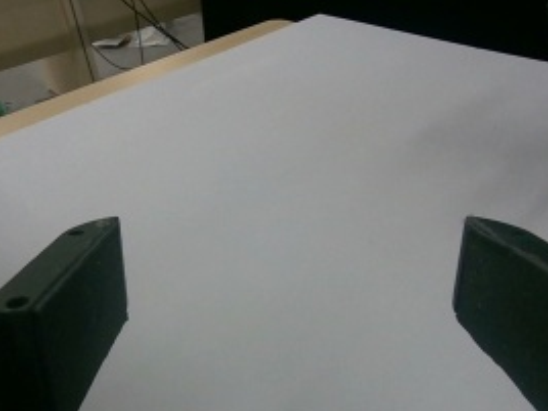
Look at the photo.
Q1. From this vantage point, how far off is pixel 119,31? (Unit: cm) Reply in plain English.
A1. The camera is 155.3 centimeters from pixel 119,31.

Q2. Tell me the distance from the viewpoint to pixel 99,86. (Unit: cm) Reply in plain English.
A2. Pixel 99,86 sits about 54.6 centimeters away.

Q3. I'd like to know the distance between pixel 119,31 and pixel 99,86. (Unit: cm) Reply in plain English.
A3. Approximately 115.8 centimeters.

